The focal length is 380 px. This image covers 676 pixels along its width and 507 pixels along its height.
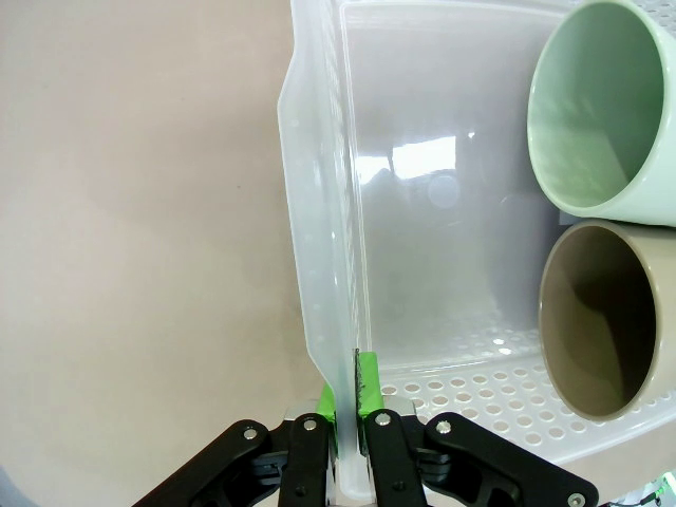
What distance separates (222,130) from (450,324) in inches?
5.91

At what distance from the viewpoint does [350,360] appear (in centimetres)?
10.8

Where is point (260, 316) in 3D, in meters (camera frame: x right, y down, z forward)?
(-0.040, 0.030, 0.195)

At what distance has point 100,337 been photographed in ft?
0.67

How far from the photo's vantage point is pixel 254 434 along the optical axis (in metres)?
0.09

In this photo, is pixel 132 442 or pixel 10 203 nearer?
pixel 10 203

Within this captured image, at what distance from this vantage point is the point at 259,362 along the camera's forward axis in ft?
0.67

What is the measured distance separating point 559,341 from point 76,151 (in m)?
0.27

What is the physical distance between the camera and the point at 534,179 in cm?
16.9

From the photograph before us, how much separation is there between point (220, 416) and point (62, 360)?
123mm

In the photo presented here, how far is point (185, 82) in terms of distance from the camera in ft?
0.53

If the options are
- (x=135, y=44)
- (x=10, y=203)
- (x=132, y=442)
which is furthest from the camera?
(x=132, y=442)

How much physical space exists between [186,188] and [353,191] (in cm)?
8.2

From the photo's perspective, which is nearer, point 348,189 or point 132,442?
point 348,189

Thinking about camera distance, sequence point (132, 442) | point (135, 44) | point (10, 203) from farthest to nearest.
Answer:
point (132, 442)
point (10, 203)
point (135, 44)

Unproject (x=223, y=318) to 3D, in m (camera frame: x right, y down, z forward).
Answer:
(-0.061, 0.032, 0.197)

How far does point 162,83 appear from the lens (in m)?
0.16

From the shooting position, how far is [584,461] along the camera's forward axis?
0.23 meters

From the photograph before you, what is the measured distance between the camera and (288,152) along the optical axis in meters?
0.09

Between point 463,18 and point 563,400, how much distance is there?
0.18 meters

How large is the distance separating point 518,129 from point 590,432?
149 mm

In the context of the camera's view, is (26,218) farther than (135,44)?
Yes

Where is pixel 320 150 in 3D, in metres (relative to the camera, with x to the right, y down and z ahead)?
(-0.004, -0.026, 0.090)
